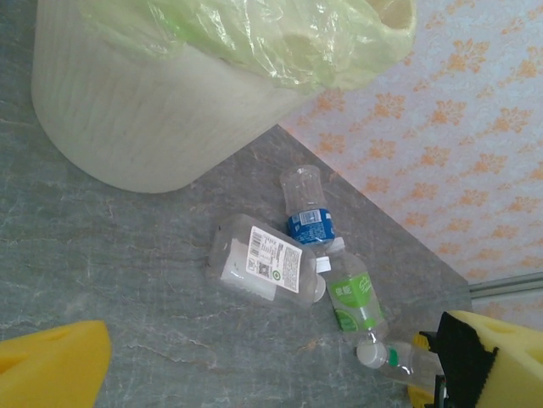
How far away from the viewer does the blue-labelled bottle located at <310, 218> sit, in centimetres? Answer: 47.8 cm.
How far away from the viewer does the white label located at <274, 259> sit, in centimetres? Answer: 41.2 cm.
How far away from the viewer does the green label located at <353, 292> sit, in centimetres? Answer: 48.4 cm.
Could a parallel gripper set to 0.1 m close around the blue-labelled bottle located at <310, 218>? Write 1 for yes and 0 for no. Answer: 1
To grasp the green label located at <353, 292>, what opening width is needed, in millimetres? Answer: 56 mm.
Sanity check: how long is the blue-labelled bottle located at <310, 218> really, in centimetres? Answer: 13.2 cm.
